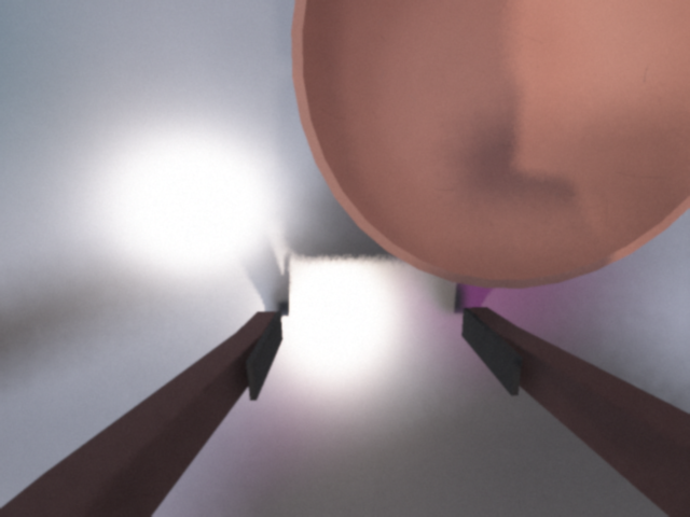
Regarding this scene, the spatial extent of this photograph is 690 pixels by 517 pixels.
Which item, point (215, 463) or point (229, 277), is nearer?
point (229, 277)

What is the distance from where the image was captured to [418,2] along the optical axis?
0.104m

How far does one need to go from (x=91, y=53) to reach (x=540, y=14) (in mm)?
167

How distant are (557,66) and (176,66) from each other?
14.3cm

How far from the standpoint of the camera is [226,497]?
0.157 meters

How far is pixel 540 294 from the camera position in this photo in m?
0.133

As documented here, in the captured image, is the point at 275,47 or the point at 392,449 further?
the point at 392,449

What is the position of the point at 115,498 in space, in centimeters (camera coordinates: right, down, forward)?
(-3.8, 3.9, 4.9)

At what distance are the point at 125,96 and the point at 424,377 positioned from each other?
17.4 centimetres

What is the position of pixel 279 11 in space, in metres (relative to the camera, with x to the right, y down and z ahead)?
(-0.024, -0.091, 0.110)

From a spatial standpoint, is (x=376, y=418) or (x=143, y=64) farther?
(x=376, y=418)

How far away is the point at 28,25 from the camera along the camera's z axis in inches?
4.38

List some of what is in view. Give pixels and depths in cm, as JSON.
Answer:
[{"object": "bowl", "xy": [499, 128], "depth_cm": 11.5}]

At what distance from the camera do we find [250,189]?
12.4cm

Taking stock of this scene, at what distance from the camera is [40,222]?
4.99 inches

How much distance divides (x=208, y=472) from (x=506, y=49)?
9.11 inches

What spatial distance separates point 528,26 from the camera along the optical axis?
0.353 ft

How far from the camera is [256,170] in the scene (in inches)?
4.81
